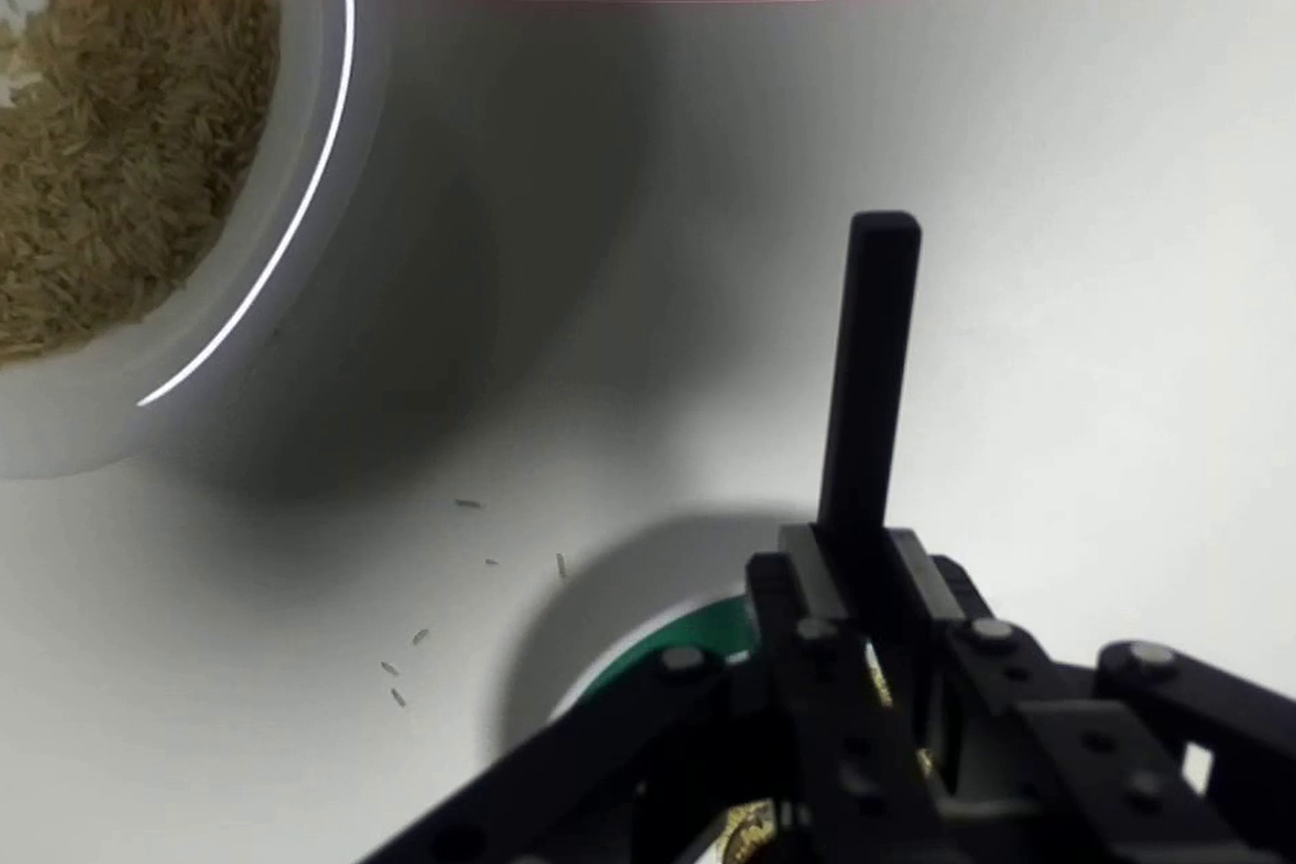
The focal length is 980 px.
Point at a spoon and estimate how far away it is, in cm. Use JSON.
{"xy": [871, 368], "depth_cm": 15.8}
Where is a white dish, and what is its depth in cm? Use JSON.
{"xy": [21, 419], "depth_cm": 26.4}
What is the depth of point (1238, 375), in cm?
29.8
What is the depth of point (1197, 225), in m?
0.285
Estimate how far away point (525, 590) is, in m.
0.313
